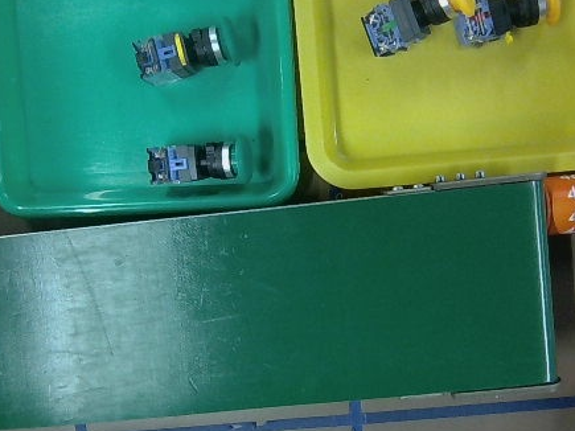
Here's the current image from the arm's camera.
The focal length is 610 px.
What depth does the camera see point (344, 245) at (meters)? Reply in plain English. The z-distance from the camera to point (344, 245) is 0.444 meters.
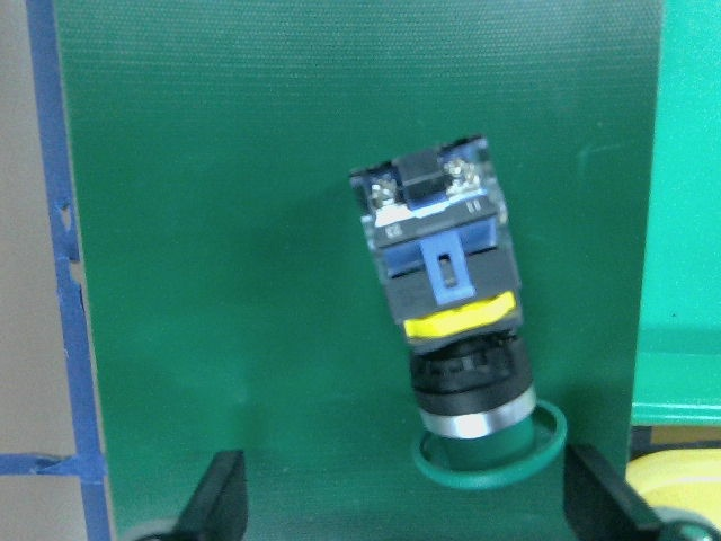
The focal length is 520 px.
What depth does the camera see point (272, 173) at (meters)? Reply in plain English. The z-distance from the camera to point (272, 173) is 0.133 meters.
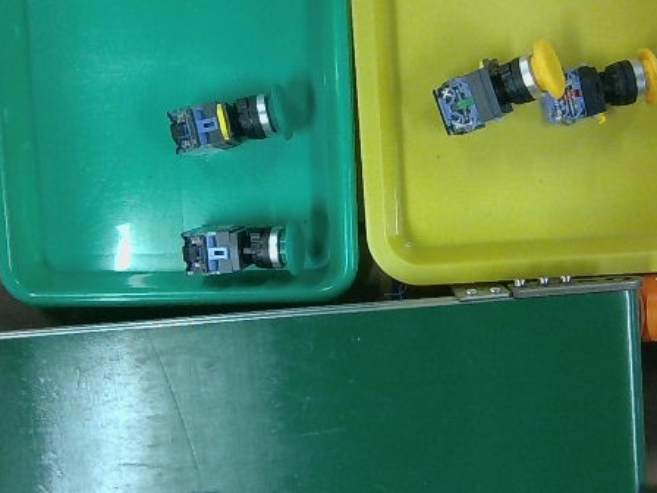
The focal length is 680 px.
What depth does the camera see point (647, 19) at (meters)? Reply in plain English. The z-distance from the camera to point (647, 19) is 0.457 meters.
